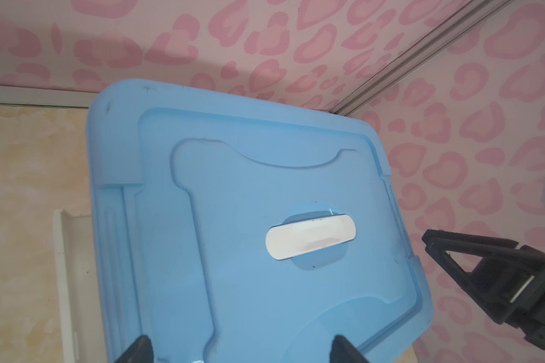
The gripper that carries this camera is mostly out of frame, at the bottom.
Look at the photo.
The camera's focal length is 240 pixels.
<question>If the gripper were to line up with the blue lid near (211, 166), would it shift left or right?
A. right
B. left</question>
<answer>B</answer>
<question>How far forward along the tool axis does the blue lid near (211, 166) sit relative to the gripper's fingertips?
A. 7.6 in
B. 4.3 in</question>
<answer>B</answer>
